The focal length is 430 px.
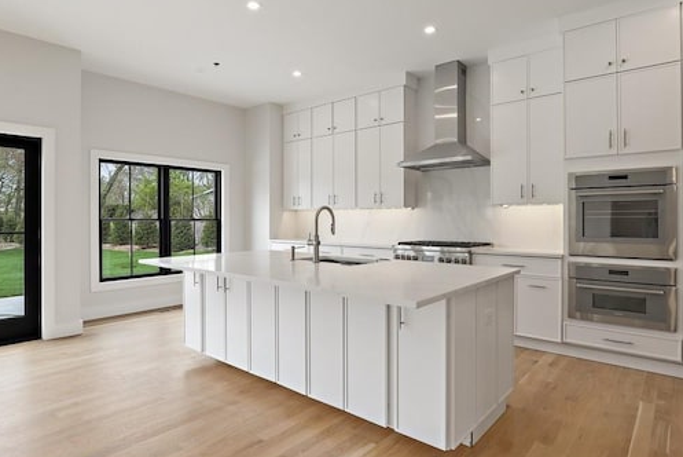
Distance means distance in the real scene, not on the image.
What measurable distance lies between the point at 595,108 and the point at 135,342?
4639 mm

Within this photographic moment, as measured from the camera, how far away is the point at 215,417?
2608 mm

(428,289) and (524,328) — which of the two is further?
(524,328)

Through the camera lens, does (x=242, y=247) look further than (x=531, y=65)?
Yes

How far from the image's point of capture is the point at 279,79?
5.27 metres

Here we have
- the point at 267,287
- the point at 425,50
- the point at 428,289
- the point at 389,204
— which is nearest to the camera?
the point at 428,289

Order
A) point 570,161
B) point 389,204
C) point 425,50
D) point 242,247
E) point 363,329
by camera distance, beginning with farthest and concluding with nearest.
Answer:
point 242,247, point 389,204, point 425,50, point 570,161, point 363,329

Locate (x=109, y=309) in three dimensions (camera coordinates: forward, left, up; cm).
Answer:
(522, 279, -96)

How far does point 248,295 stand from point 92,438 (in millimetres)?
1194

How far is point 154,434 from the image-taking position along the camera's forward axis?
95.0 inches

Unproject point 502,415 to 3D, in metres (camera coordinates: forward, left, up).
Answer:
(2.64, -0.98, -1.13)

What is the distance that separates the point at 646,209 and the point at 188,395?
12.0ft

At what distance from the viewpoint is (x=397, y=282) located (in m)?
2.20

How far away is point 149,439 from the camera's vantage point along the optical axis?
2.35 m

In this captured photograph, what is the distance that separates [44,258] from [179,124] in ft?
8.11

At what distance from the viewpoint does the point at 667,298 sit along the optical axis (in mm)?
3246

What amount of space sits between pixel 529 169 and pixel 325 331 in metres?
2.77

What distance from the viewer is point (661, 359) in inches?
130

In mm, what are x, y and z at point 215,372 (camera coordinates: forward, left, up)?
(3361, 974, -1103)

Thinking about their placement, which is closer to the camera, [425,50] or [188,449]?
[188,449]

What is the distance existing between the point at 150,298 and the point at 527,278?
452 cm

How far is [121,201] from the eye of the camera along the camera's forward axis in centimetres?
538

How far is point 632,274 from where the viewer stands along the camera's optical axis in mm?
3389
